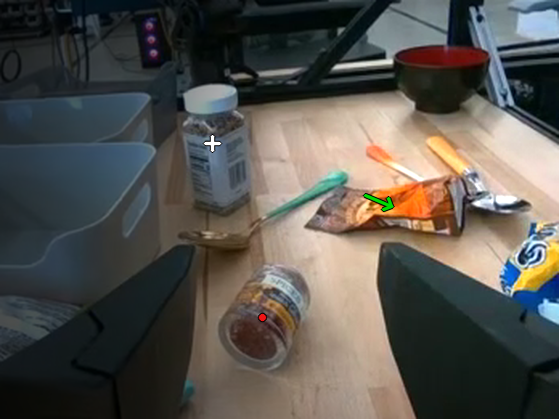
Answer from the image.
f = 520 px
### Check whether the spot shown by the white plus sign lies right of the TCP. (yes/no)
no

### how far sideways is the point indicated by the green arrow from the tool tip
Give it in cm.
Just about 10.6 cm right.

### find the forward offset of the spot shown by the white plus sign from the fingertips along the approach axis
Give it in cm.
31.5 cm along the approach axis.

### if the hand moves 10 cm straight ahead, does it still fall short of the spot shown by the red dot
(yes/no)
yes

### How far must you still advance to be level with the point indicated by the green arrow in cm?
28.1 cm in the pointing direction.

